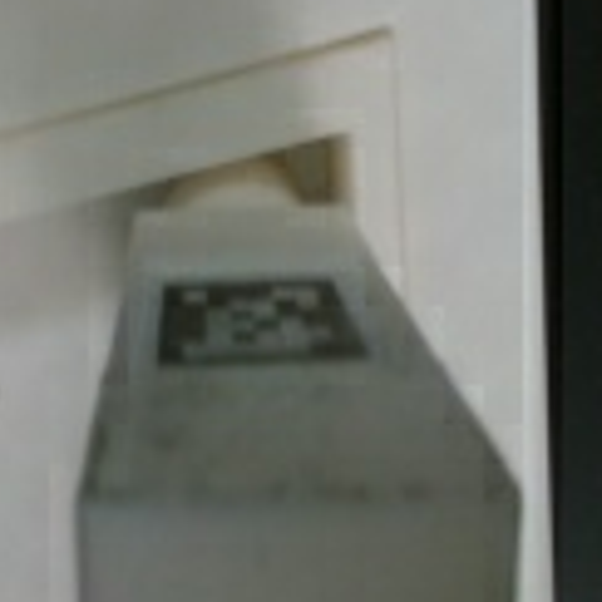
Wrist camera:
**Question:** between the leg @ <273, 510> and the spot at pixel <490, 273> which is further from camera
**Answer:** the spot at pixel <490, 273>

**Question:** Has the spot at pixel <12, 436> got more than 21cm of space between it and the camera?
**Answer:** no

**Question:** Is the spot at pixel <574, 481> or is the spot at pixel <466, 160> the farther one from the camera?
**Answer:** the spot at pixel <574, 481>

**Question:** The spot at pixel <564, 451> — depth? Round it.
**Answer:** ~16cm

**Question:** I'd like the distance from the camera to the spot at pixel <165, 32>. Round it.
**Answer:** ~11cm

